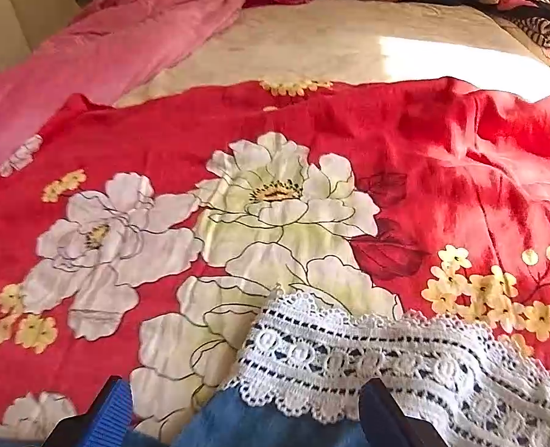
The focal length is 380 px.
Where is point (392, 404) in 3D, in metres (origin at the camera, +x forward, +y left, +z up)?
(0.090, -0.033, -0.048)

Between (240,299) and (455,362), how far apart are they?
0.128m

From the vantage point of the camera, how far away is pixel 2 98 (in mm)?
478

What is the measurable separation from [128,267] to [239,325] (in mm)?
98

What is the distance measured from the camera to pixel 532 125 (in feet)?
0.974

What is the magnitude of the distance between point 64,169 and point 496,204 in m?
0.441

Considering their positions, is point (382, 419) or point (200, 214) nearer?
point (382, 419)

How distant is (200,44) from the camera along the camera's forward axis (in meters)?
0.882

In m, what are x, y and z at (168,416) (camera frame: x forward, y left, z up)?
(0.167, 0.054, -0.098)

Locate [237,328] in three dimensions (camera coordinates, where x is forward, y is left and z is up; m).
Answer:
(0.206, 0.021, -0.060)

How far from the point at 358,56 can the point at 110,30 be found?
0.764 meters

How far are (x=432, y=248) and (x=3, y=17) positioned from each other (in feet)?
10.157

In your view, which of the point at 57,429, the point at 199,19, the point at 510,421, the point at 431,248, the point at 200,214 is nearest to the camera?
the point at 57,429

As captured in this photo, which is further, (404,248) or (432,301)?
(404,248)

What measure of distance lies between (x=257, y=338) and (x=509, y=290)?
0.165 meters

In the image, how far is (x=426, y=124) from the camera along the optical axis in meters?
0.331

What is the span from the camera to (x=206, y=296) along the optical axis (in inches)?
8.79

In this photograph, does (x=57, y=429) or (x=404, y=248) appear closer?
(x=57, y=429)

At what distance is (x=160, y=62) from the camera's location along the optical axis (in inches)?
28.86

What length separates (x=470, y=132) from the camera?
0.323 meters

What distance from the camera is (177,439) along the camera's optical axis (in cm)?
14.6

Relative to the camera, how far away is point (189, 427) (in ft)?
0.498

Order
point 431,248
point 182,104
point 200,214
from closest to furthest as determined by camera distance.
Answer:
point 431,248 → point 200,214 → point 182,104
